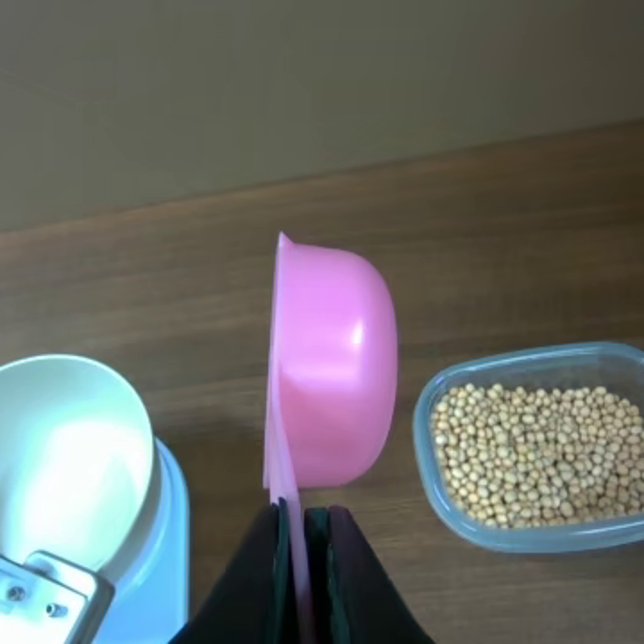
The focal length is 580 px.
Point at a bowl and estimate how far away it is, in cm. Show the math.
Position in the image: (610, 365)
Edges: (551, 348), (579, 550)
Size in the image = sqrt((579 - 551)^2 + (550 - 348)^2) = 204 px
True size: about 12.2 cm
Depth = focal length * true size / size in the image = 580 * 12.2 / 204 = 34.7 cm
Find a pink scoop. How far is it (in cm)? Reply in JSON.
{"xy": [333, 364], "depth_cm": 10.4}
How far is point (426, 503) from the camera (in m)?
0.399
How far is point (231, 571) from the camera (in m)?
0.069
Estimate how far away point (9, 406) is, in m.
0.393
